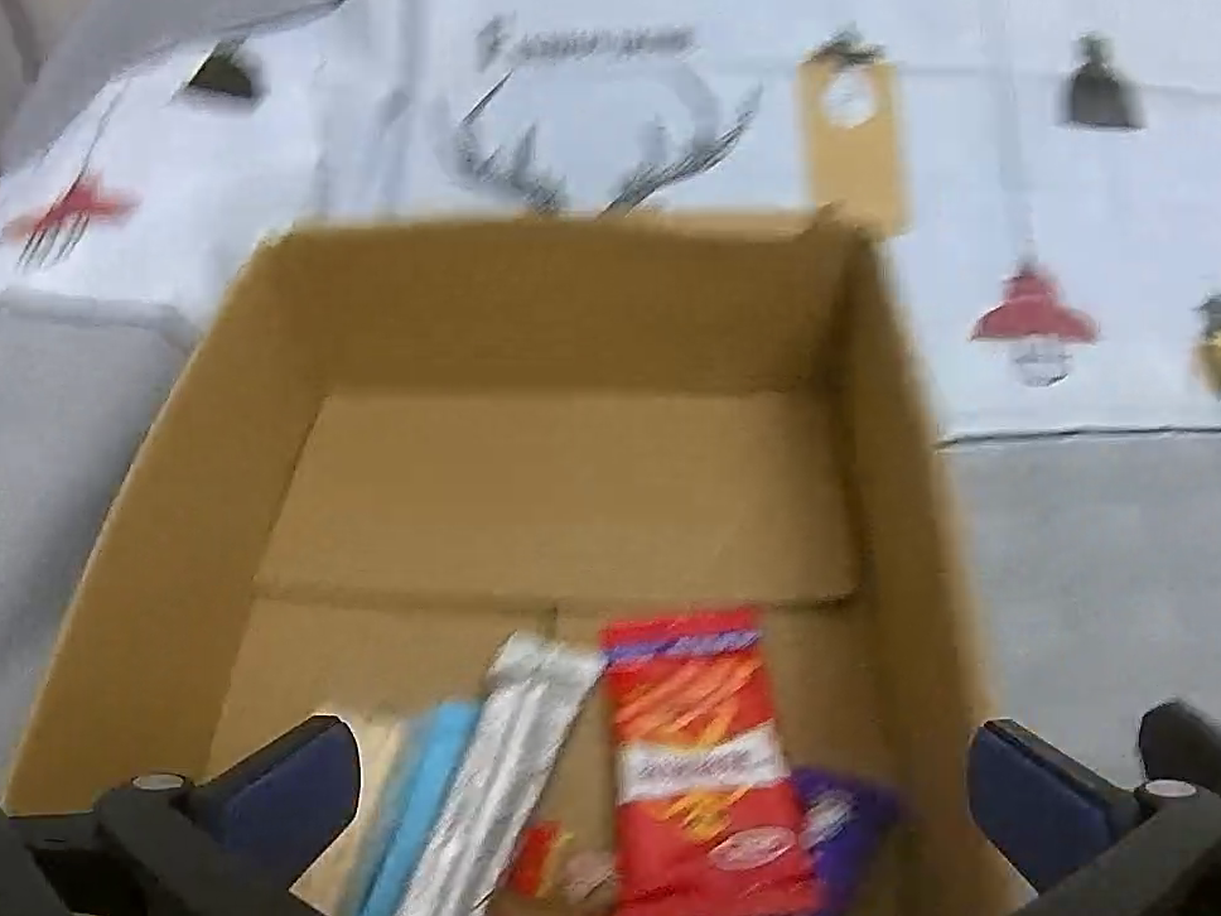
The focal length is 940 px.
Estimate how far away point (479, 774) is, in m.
0.308
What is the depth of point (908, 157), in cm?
51.1
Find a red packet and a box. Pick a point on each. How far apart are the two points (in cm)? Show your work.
Red packet: at (696, 756), depth ~ 30.7 cm
Box: at (898, 365), depth ~ 34.3 cm
Offset in the image plane ~ 15.6 cm
Depth offset = 34.3 - 30.7 = 3.6 cm
Straight-line distance = sqrt(offset in the image plane**2 + depth offset**2) = sqrt(15.6**2 + 3.6**2) = 16.0 cm
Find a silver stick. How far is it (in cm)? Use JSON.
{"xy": [495, 794], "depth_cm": 30.3}
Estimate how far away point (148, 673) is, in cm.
29.0
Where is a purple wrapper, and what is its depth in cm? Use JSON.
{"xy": [835, 857], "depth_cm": 28.0}
